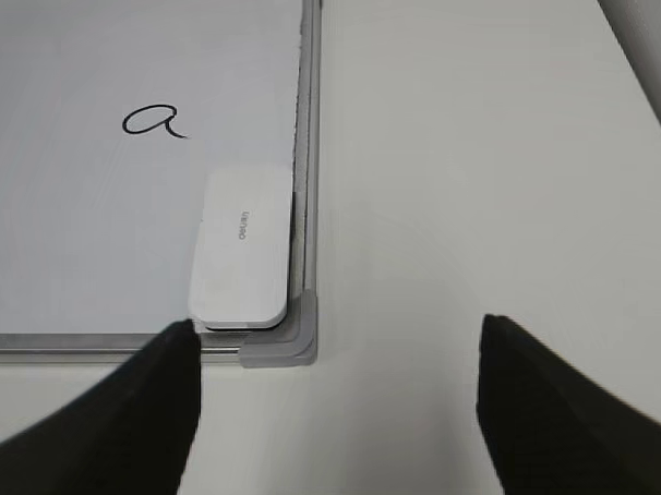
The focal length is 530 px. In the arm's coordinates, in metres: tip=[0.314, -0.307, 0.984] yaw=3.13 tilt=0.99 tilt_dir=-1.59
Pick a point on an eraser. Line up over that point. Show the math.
Eraser: at (244, 245)
Where the gripper would land: (326, 494)
Error right in the picture ≈ -0.057 m
Error up in the picture ≈ 0.154 m
Picture right, in the arm's axes = (cos(yaw), sin(yaw)) = (cos(3.13), sin(3.13)) = (-1.000, 0.012)
Picture up, in the arm's axes = (-sin(yaw), cos(yaw)) = (-0.012, -1.000)
Move = error right × picture right + error up × picture up = -0.057 × (-1.000, 0.012) + 0.154 × (-0.012, -1.000) = (0.055, -0.155) m
Target = tip + move = (0.314, -0.307) + (0.055, -0.155) = (0.369, -0.462) m
Distance to move = √(0.055² + (-0.155)²) = 0.164 m
Lined up before the move (within 0.02 m)? 0.164 ≥ 0.02, so no
